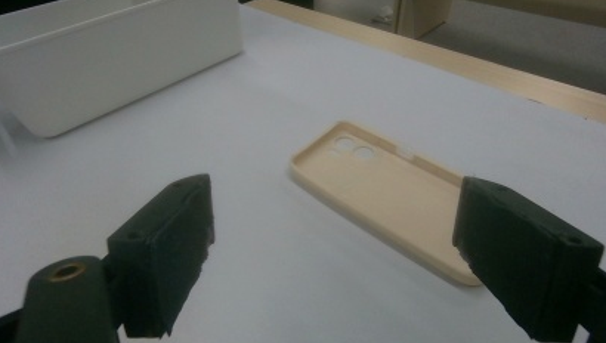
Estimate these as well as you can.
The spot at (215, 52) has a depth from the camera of 39.9cm.
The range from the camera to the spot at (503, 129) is 29.7cm.
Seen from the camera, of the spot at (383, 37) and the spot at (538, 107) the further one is the spot at (383, 37).
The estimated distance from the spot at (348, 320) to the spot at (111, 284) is 15.4cm.
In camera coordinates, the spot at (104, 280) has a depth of 5.8cm.
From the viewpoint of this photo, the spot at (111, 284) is 6.3cm away.
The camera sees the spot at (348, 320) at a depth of 18.8cm.
